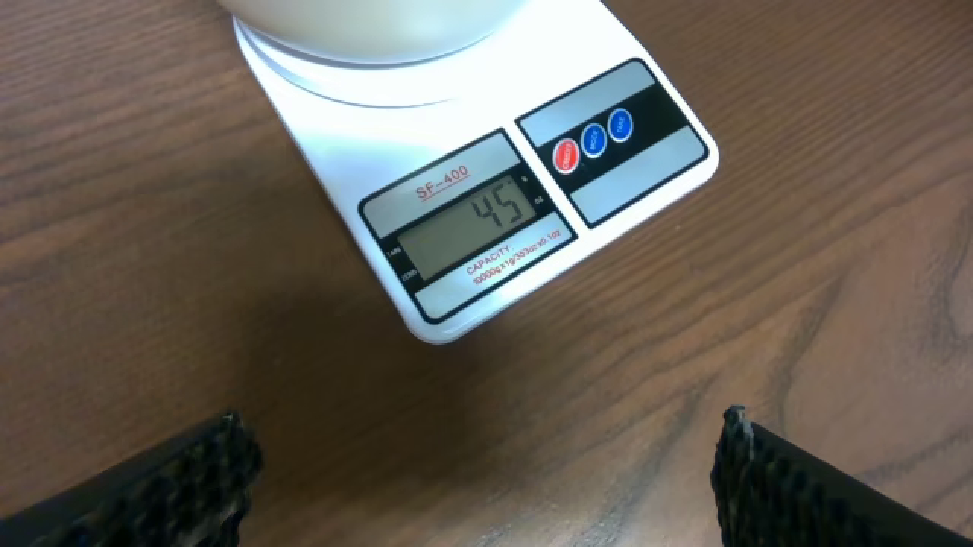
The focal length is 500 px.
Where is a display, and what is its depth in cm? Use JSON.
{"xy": [491, 211], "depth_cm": 19.1}
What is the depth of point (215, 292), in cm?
19.3
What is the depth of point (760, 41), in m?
0.252
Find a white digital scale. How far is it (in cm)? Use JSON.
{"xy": [497, 152], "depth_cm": 19.7}
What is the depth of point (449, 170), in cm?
19.3
